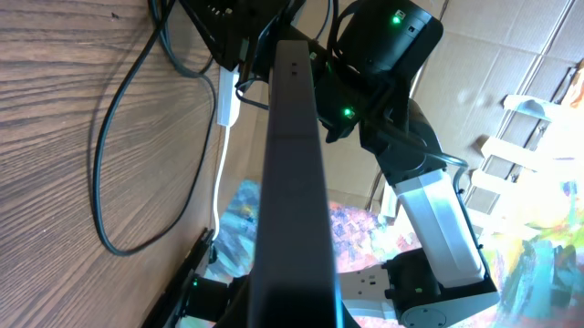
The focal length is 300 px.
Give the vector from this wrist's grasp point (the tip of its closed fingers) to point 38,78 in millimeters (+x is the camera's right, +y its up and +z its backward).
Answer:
(-139, 81, -67)

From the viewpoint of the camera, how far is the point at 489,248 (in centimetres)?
107.8

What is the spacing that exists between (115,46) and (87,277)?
0.192 metres

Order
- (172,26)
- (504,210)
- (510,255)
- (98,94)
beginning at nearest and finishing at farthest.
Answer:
(98,94)
(172,26)
(504,210)
(510,255)

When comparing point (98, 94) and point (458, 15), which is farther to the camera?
point (458, 15)

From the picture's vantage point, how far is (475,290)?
0.353 m

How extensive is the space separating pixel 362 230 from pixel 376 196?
6.33 inches

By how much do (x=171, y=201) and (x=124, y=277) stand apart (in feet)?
0.361

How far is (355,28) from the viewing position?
24.7cm

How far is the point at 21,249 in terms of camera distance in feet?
0.583

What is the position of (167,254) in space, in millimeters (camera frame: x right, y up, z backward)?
(-184, -132, -433)

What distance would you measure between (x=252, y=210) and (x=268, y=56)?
897 millimetres

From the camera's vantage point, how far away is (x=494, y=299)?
35.1 cm

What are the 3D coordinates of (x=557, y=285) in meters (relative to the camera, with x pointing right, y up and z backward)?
(1.009, -0.461, -1.118)

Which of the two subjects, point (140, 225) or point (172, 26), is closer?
point (172, 26)

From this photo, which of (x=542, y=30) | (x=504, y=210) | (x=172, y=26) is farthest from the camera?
(x=504, y=210)

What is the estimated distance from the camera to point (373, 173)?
3.270 feet

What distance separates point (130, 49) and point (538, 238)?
133.9 centimetres

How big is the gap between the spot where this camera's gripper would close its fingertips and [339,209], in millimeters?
1011

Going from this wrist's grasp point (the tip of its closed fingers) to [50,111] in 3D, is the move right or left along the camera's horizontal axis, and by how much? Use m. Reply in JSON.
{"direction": "left", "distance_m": 0.143}

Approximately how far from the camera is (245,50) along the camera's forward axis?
252 millimetres

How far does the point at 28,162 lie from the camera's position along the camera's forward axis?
6.62 inches

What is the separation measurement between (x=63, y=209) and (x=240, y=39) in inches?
7.18

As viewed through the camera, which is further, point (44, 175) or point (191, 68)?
point (191, 68)

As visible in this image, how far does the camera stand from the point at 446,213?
1.034ft

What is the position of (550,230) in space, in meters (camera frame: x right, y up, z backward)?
(0.903, -0.229, -1.027)

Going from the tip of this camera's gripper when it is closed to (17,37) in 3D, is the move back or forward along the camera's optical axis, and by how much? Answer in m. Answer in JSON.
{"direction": "forward", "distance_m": 0.050}
